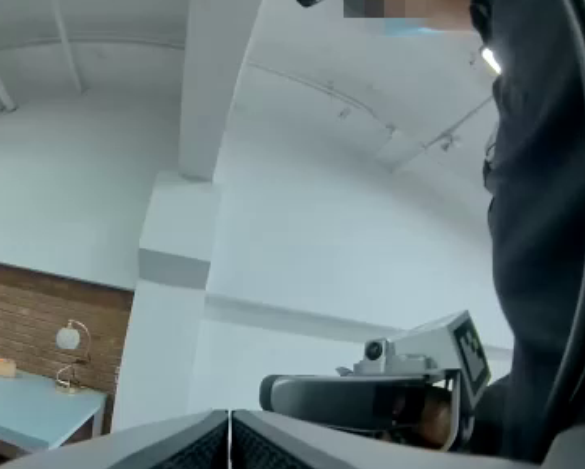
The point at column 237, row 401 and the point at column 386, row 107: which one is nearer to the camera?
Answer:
the point at column 237, row 401
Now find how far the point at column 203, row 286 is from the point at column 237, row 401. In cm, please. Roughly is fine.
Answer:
80 centimeters
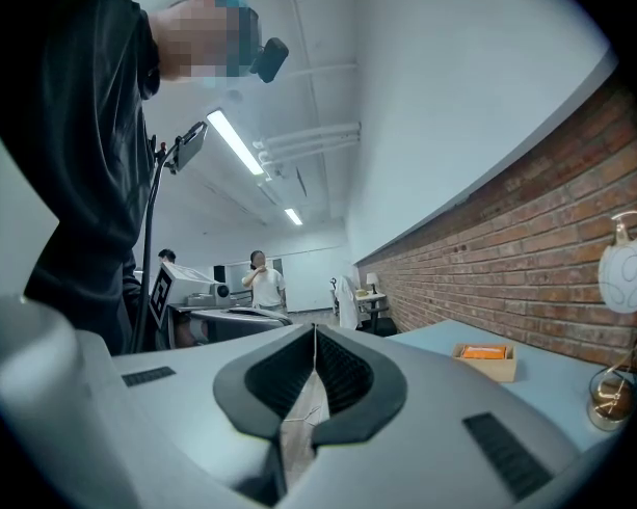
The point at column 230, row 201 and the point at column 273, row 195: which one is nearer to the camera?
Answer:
the point at column 273, row 195
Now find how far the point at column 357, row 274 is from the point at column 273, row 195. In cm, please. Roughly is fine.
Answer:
331 centimeters
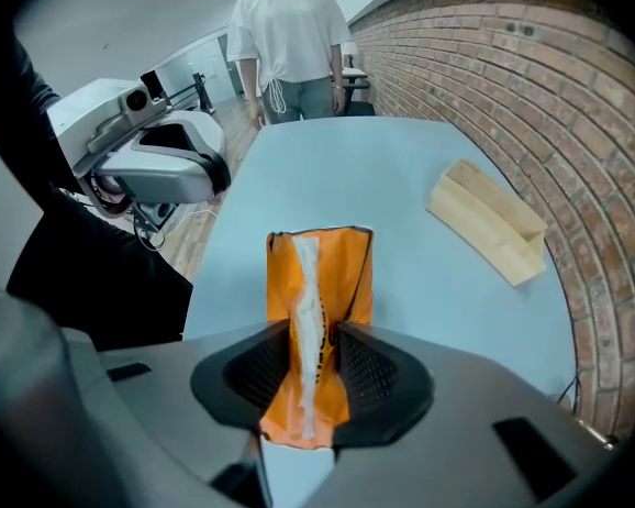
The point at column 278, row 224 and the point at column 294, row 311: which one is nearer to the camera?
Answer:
the point at column 294, row 311
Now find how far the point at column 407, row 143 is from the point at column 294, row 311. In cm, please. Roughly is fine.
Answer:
55 centimeters
